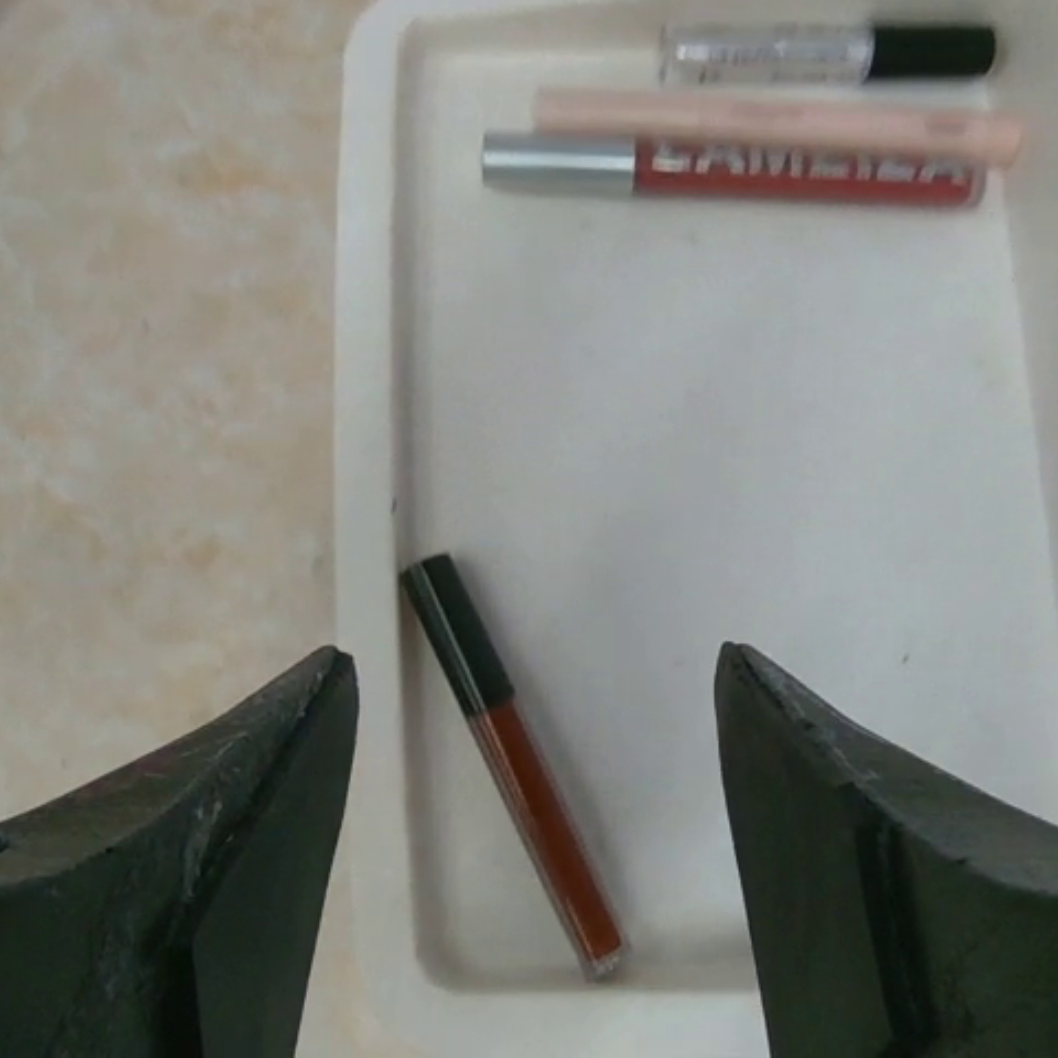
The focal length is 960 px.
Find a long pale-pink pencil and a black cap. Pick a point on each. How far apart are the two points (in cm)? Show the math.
Long pale-pink pencil: at (693, 115), depth ≈ 25.1 cm
Black cap: at (940, 49), depth ≈ 25.5 cm
Offset in the image plane ≈ 7.1 cm
Depth offset = 25.5 - 25.1 = 0.4 cm
Straight-line distance = √(offset in the image plane² + depth offset²) = √(7.1² + 0.4²) = 7.1 cm
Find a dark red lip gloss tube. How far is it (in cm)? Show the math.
Location: (433, 585)
Edges: (423, 563), (613, 968)
Size in the image = √((613 - 423)² + (968 - 563)²) = 447 px
Actual size ≈ 10.4 cm
Depth = focal length × actual size / size in the image = 960 × 10.4 / 447 = 22.3 cm
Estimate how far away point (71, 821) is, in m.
0.080
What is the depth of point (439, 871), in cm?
22.8
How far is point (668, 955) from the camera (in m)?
0.225
